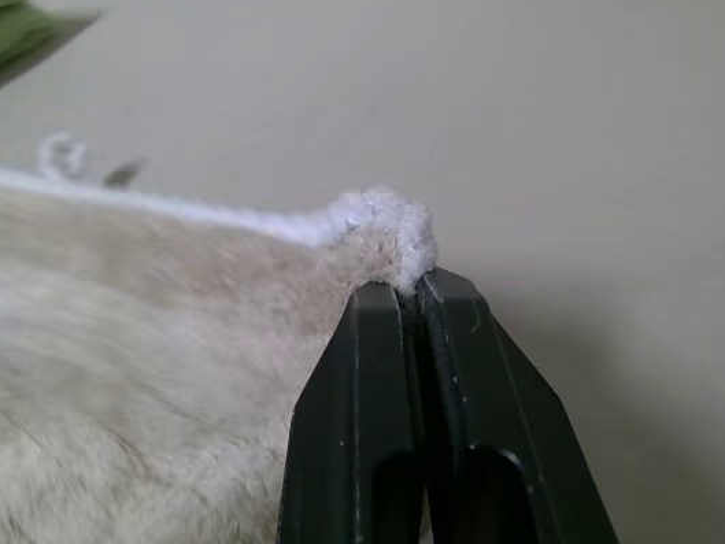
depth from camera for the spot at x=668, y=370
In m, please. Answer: 0.116
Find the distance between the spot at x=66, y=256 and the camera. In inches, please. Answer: 6.0
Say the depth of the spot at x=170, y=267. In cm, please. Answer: 13.1
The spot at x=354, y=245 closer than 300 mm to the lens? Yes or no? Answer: Yes.
